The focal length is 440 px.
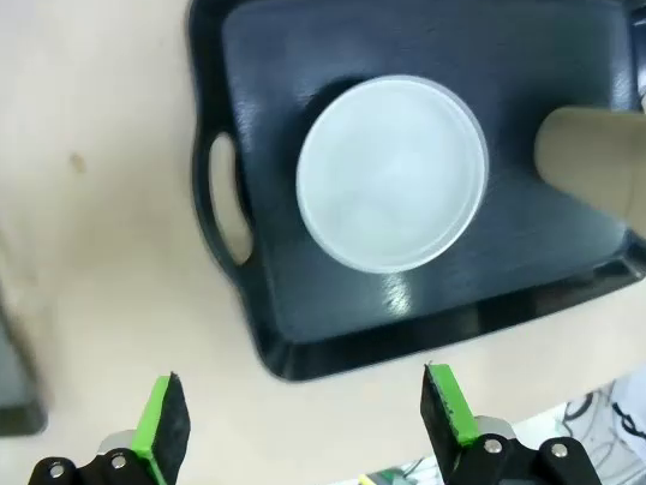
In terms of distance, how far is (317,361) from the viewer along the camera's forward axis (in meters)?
0.328

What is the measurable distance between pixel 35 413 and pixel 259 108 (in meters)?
0.319

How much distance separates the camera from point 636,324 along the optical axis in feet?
1.361

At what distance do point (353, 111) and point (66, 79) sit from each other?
194mm

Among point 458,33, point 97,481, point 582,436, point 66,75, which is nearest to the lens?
point 97,481

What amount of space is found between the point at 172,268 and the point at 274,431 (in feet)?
0.581

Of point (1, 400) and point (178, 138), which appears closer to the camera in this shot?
point (178, 138)

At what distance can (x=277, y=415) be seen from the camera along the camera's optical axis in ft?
1.190

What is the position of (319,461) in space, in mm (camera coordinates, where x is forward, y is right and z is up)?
(389, -4, -213)

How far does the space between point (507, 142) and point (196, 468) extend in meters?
0.400

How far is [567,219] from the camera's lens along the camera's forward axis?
34.2 cm

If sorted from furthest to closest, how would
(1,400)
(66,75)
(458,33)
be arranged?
(1,400) > (458,33) > (66,75)

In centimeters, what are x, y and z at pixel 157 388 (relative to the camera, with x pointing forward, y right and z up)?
(12.3, -5.1, -4.4)

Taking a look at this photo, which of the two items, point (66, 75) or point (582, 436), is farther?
point (582, 436)

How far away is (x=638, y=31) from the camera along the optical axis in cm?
28.9

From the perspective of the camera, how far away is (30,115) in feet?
0.814

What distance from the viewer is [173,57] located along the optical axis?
25.6 centimetres

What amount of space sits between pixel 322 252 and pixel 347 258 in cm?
5.7

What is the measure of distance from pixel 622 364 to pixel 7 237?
0.647m

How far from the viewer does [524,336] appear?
15.04 inches

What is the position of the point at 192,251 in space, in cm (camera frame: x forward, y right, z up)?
(30.2, -9.3, -0.6)

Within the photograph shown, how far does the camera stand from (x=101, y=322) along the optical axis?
12.08 inches
